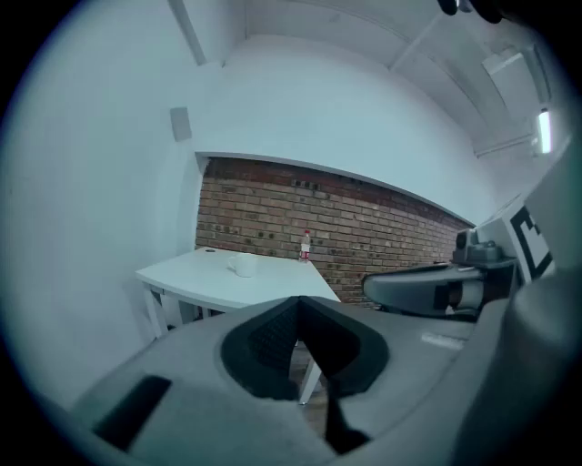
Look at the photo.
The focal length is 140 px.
[request] What's the length of the vector from the spot at pixel column 317, row 272 to the small white ceramic cup located at column 245, row 264? Report lengths in millimeters. No need to be exact.
[reply] 418 millimeters.
[request] Is the small white ceramic cup located at column 245, row 264 out past 1300 millimeters from the camera? (Y/N)
[reply] N.
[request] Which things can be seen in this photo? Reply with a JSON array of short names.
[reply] ["white table", "white cup", "bottle", "brick wall", "white walls", "ceiling light", "gripper"]
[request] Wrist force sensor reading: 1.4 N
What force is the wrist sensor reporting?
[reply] 1.4 N
[request] Is the gap between the camera and the spot at pixel column 347, row 219 smaller than 2300 millimeters? (Y/N)
[reply] Y.
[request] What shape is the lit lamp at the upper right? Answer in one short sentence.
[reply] It looks like a narrow, straight bar.
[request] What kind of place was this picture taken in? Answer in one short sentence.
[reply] It is an indoor room with white walls and a section of exposed brick.
[request] What distance is the spot at pixel column 214, row 131 from the camera at? Report lengths in millimeters. No need to be exact.
[reply] 731 millimeters.
